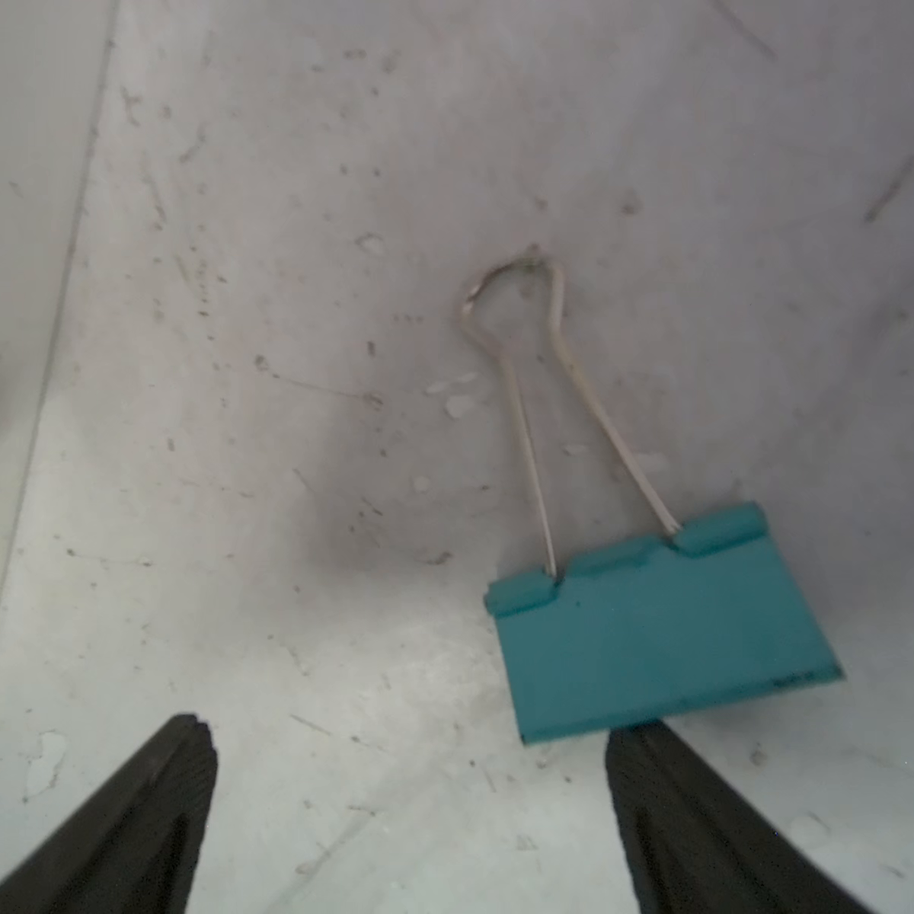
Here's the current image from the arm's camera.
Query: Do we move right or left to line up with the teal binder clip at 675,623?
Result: right
